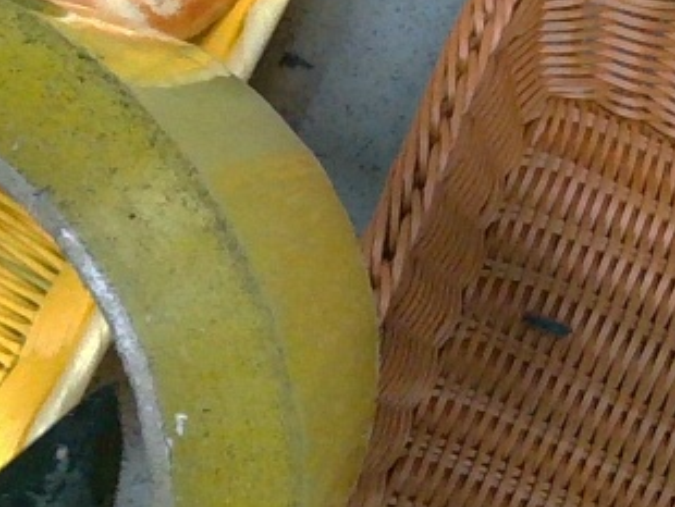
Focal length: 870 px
the depth at the surface at (251, 407)? Report lengths in inches. Answer in a sentence.
=> The distance between the lens and the surface at (251, 407) is 3.5 in.
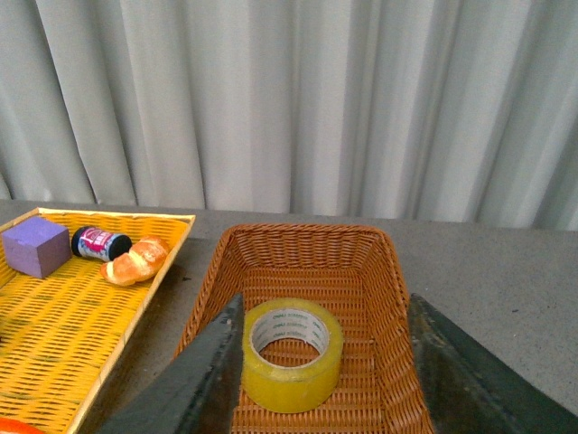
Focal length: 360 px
the depth at the surface at (68, 58)? Report lengths in inches. Answer in a sentence.
=> The distance between the lens and the surface at (68, 58) is 22.6 in.
